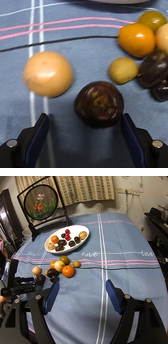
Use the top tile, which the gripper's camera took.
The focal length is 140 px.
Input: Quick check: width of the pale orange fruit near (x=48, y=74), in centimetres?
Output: 4.5 centimetres
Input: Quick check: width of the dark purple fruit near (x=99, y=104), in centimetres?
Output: 4.0 centimetres
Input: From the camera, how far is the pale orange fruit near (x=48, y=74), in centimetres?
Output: 11.7 centimetres
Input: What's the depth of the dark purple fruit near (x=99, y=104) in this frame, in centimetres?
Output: 11.3 centimetres
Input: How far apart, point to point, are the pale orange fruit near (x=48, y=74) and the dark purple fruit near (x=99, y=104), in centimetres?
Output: 4.8 centimetres
